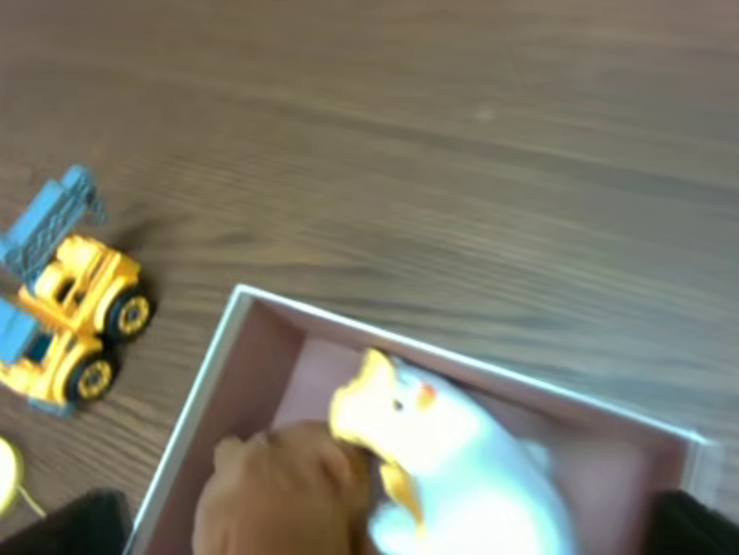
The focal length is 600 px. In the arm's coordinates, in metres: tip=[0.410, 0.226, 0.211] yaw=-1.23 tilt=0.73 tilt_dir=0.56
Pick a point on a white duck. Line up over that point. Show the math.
White duck: at (474, 526)
Going straight down, the gripper lands at: (449, 496)
Gap right in the picture ≈ 0.009 m
Gap up in the picture ≈ -0.011 m
Picture right, in the arm's axes = (cos(yaw), sin(yaw)) = (cos(-1.23), sin(-1.23)) = (0.334, -0.942)
Picture up, in the arm's axes = (-sin(yaw), cos(yaw)) = (0.942, 0.334)
Move = gap right × picture right + gap up × picture up = 0.009 × (0.334, -0.942) + (-0.011) × (0.942, 0.334) = (-0.007, -0.012) m
Target = tip + move = (0.410, 0.226) + (-0.007, -0.012) = (0.403, 0.214) m
Distance to move = √((-0.007)² + (-0.012)²) = 0.014 m
Lined up already (within 0.02 m)? 0.014 < 0.02, so yes
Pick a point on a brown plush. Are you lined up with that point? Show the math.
Brown plush: at (281, 544)
Going straight down, the gripper lands at: (449, 496)
Gap right in the picture ≈ -0.066 m
Gap up in the picture ≈ -0.019 m
Picture right, in the arm's axes = (cos(yaw), sin(yaw)) = (cos(-1.23), sin(-1.23)) = (0.334, -0.942)
Picture up, in the arm's axes = (-sin(yaw), cos(yaw)) = (0.942, 0.334)
Move = gap right × picture right + gap up × picture up = -0.066 × (0.334, -0.942) + (-0.019) × (0.942, 0.334) = (-0.040, 0.056) m
Target = tip + move = (0.410, 0.226) + (-0.040, 0.056) = (0.370, 0.282) m
Distance to move = √((-0.040)² + 0.056²) = 0.069 m
Lined up (within 0.02 m)? 0.069 ≥ 0.02, so no
